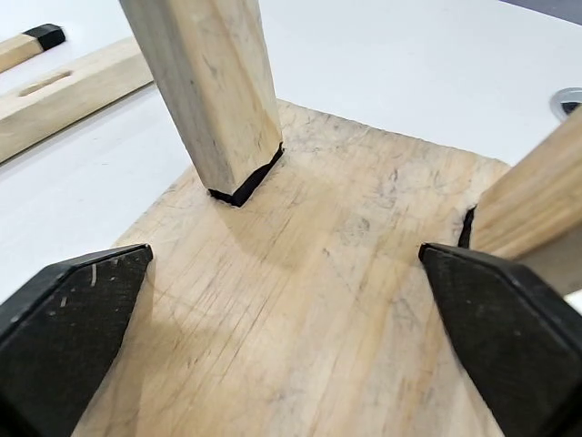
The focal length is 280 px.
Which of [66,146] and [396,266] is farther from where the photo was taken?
[66,146]

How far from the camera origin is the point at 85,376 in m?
0.069

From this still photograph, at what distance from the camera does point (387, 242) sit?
10.2 cm

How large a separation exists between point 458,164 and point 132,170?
0.541ft

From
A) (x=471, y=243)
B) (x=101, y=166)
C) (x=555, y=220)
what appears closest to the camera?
(x=555, y=220)

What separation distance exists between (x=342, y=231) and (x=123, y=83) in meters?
0.190

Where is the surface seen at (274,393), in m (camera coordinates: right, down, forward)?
(-0.004, 0.047, 0.082)

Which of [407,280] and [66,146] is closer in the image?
[407,280]

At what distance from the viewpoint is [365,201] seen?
112 mm

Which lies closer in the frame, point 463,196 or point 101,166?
point 463,196

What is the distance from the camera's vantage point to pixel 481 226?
0.330 ft

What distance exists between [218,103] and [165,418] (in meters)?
0.096

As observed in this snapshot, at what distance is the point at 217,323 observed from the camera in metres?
0.087

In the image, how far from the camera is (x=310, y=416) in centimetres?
8.0

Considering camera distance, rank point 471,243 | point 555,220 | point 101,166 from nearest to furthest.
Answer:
point 555,220, point 471,243, point 101,166

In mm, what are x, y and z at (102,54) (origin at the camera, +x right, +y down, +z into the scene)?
(-128, -126, 190)

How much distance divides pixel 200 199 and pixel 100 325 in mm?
60

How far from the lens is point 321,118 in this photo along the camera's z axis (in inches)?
5.55

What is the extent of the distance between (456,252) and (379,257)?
24 mm

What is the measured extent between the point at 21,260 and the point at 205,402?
11.5cm

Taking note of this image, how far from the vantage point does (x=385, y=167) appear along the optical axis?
122 millimetres

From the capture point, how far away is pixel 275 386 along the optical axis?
0.266ft

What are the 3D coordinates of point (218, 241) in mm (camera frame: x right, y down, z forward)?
(-26, 2, 104)
